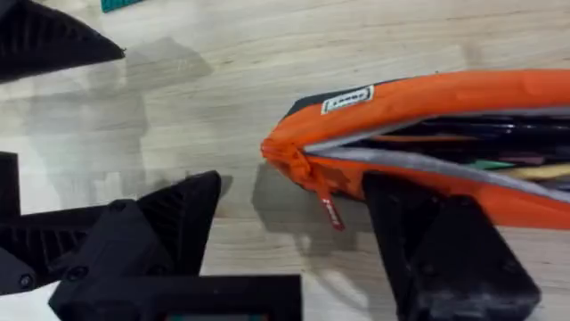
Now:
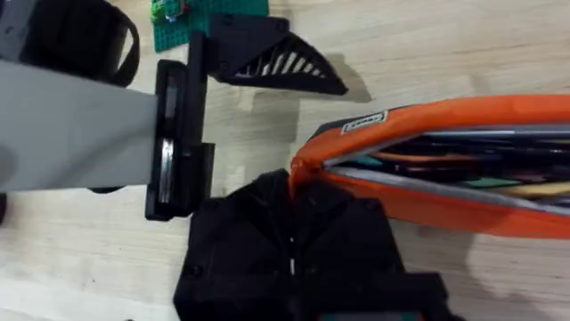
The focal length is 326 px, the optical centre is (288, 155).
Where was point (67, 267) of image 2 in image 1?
hidden
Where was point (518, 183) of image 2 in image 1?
[514, 165]
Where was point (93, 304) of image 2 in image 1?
[40, 302]
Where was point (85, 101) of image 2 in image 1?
out of view
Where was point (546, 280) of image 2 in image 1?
[534, 265]
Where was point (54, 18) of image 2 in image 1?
out of view
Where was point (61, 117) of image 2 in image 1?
out of view
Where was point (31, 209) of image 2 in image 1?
out of view
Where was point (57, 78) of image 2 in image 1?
out of view
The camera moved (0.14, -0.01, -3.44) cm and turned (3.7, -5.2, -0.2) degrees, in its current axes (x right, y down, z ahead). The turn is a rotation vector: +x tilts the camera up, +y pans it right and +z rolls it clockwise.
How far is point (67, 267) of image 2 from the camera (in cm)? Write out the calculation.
Same point in image 1: hidden, so can't triangulate
Estimated depth ≈ 45.6 cm
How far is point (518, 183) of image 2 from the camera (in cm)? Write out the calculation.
Same point in image 1: (514, 165)
Lens distortion: small
With the camera's turn undone = (514, 165) rotated by (-3.7, 5.2, 0.2) degrees = (562, 189)
Disparity in x = 562 − 518 = 44 px
Pixels from centre = 562 − 288 = 274 px
Depth = (focal length × move right − pixels from centre × move ahead) / disparity = (326 × 0.14 − 274 × (-3.44)) / 44 = (45.64 − (-942.56)) / 44 = 988.2 / 44 = 22.5 cm
